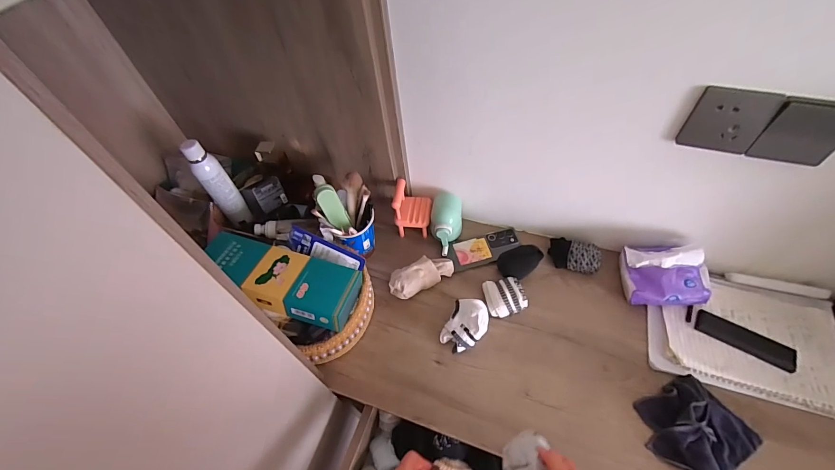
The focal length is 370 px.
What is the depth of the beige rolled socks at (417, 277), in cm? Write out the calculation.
Endpoints: (390, 292), (451, 260)
Actual span ~ 13.9 cm
Apparent span = sqrt((451 - 390)**2 + (292 - 260)**2) = 69 px
Depth = focal length * actual span / apparent span = 370 * 13.9 / 69 = 74.5 cm
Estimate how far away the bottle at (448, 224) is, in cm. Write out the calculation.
Endpoints: (445, 191), (445, 256)
Actual span ~ 14.0 cm
Apparent span = 256 - 191 = 65 px
Depth = focal length * actual span / apparent span = 370 * 14.0 / 65 = 79.7 cm
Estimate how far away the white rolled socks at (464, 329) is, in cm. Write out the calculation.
Endpoints: (480, 300), (454, 352)
Actual span ~ 10.6 cm
Apparent span = sqrt((480 - 454)**2 + (352 - 300)**2) = 58 px
Depth = focal length * actual span / apparent span = 370 * 10.6 / 58 = 67.6 cm
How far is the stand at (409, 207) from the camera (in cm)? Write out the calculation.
Endpoints: (402, 178), (402, 237)
Actual span ~ 12.7 cm
Apparent span = 237 - 178 = 59 px
Depth = focal length * actual span / apparent span = 370 * 12.7 / 59 = 79.6 cm
